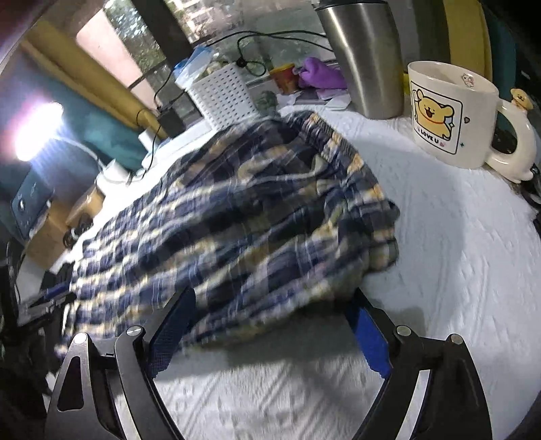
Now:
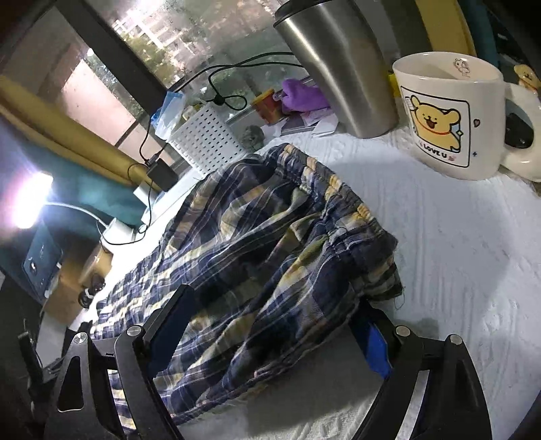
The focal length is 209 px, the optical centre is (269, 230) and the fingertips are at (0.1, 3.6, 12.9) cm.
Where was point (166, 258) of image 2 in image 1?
[170, 193]
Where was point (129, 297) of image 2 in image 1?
[122, 230]
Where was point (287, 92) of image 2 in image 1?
[308, 68]
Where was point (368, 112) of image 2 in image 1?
[379, 98]
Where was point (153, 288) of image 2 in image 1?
[153, 219]
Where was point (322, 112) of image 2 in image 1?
[336, 91]
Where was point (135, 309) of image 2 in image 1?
[128, 242]
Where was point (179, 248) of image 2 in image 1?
[187, 185]
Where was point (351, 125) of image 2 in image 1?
[361, 105]
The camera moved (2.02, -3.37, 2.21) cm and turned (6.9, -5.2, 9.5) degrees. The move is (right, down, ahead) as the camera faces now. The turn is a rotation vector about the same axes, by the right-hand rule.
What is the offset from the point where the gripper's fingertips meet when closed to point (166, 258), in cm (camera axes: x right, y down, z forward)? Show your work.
In image 1: (170, 193)
Lens distortion: too large to triangulate
Depth ≈ 22.6 cm
Right of the camera ≈ -12.3 cm
Down from the camera ≈ 3.3 cm
From the fingertips = (right, down, depth) − fingertips = (-12.3, 3.3, 22.6) − (0.1, 3.6, 12.9) = (-12.4, -0.3, 9.7) cm
Between the fingers? no
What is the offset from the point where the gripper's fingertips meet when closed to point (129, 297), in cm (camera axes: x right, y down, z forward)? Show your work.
In image 1: (122, 230)
Lens distortion: too large to triangulate
Depth ≈ 25.1 cm
Right of the camera ≈ -21.1 cm
Down from the camera ≈ 10.0 cm
From the fingertips = (right, down, depth) − fingertips = (-21.1, 10.0, 25.1) − (0.1, 3.6, 12.9) = (-21.2, 6.4, 12.2) cm
Between the fingers? no
